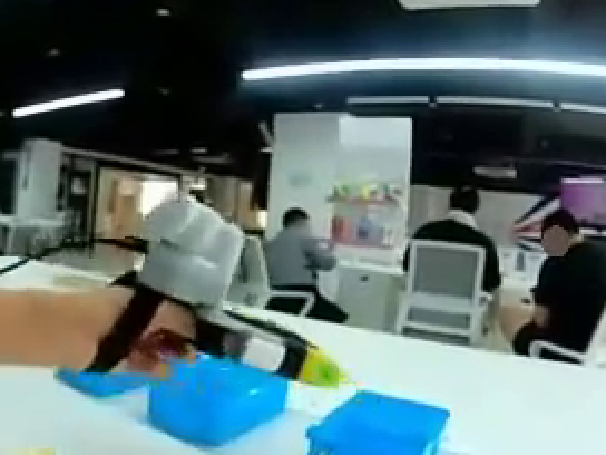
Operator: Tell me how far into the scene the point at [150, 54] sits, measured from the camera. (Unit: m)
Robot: 4.08
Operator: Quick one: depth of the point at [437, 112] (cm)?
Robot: 533
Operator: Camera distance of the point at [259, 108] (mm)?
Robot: 4864
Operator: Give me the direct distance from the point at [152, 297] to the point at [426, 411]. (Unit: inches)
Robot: 15
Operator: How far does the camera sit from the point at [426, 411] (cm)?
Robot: 53
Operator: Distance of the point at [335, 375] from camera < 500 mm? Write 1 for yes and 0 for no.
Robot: 1
